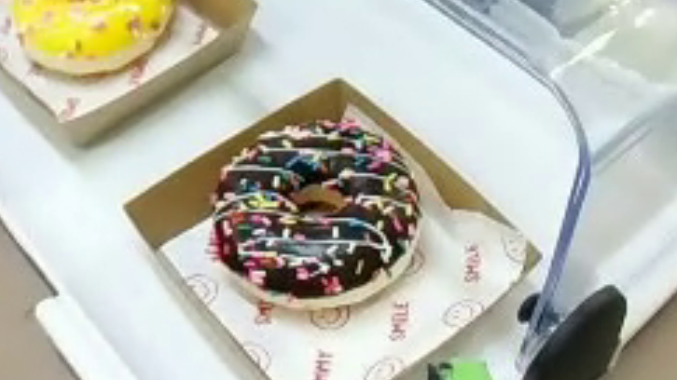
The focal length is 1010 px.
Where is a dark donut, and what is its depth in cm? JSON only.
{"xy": [300, 247], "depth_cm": 42.5}
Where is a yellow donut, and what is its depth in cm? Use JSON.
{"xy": [93, 6], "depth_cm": 55.2}
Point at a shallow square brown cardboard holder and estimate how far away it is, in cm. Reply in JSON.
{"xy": [230, 9], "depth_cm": 55.1}
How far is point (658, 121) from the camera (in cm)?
30.6
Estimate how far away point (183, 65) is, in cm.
52.8
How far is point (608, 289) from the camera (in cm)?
36.2
